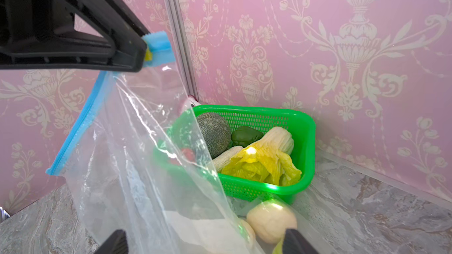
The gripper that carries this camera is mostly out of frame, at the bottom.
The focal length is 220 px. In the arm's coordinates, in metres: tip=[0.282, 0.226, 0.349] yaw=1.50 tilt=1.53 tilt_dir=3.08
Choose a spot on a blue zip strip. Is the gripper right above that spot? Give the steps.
Blue zip strip: at (157, 41)
Going straight down, the gripper lands: below the picture
Offset right in the picture ~ -0.010 m
Offset up in the picture ~ 0.055 m
Picture right, in the arm's axes = (cos(yaw), sin(yaw)) = (cos(1.50), sin(1.50)) = (0.071, 0.997)
Picture up, in the arm's axes = (-sin(yaw), cos(yaw)) = (-0.997, 0.071)
Move = offset right * picture right + offset up * picture up = -0.010 * (0.071, 0.997) + 0.055 * (-0.997, 0.071) = (-0.056, -0.006) m
New position = tip + move = (0.282, 0.226) + (-0.056, -0.006) = (0.226, 0.220) m
Length of the move = sqrt((-0.056)**2 + (-0.006)**2) = 0.056 m
Lined up (within 0.02 m)? 0.056 >= 0.02, so no
